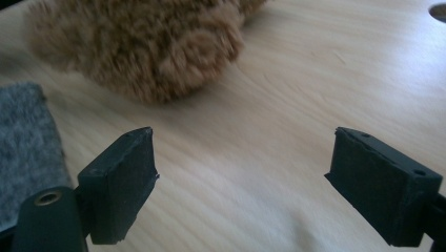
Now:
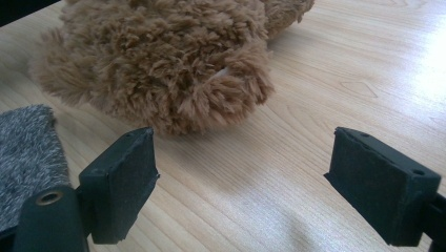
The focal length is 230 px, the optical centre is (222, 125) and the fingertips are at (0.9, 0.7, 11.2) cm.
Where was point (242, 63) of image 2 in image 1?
[214, 21]
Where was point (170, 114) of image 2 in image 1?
[154, 76]
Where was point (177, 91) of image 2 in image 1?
[157, 51]
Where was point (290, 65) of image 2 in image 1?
[268, 40]
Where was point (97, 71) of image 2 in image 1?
[83, 34]
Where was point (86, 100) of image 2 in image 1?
[75, 65]
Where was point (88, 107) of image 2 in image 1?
[77, 76]
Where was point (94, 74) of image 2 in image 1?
[80, 38]
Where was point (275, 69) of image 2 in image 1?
[253, 44]
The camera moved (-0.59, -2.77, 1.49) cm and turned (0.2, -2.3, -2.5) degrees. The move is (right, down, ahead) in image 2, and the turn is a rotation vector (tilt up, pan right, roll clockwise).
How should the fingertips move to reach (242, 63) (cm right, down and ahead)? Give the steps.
Match in image 1: (214, 21)
Lens distortion: small
Without the rotation = (214, 21) rotated by (-0.2, 2.3, 2.5) degrees = (228, 22)
Shift in y = 22 - 63 = -41 px
Pixels from centre = 22 - 125 = -103 px
Depth = (focal length * move down - pixels from centre * move ahead) / shift = (230 * (-2.77) - (-103) * 1.49) / (-41) = (-637.1 - (-153.47)) / (-41) = -483.63 / (-41) = 11.8 cm
Right of the camera = (x - centre x) * depth / focal length = (242 - 222) * 11.8 / 230 = 1.0 cm
Down from the camera = (y - centre y) * depth / focal length = (63 - 125) * 11.8 / 230 = -3.2 cm
Offset = (right, down, depth) - fingertips = (1.0, -3.2, 11.8) - (0.9, 0.7, 11.2) = (0.1, -3.9, 0.6) cm
Between the fingers? no
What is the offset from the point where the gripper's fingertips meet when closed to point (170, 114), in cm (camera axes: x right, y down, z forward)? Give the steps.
Match in image 1: (154, 76)
Lens distortion: small
Without the rotation = (154, 76) rotated by (-0.2, 2.3, 2.5) degrees = (166, 75)
Shift in y = 75 - 114 = -39 px
Pixels from centre = 75 - 125 = -50 px
Depth = (focal length * move down - pixels from centre * move ahead) / shift = (230 * (-2.77) - (-50) * 1.49) / (-39) = (-637.1 - (-74.5)) / (-39) = -562.6 / (-39) = 14.4 cm
Right of the camera = (x - centre x) * depth / focal length = (170 - 222) * 14.4 / 230 = -3.3 cm
Down from the camera = (y - centre y) * depth / focal length = (114 - 125) * 14.4 / 230 = -0.7 cm
Offset = (right, down, depth) - fingertips = (-3.3, -0.7, 14.4) - (0.9, 0.7, 11.2) = (-4.2, -1.4, 3.2) cm
Between the fingers? no
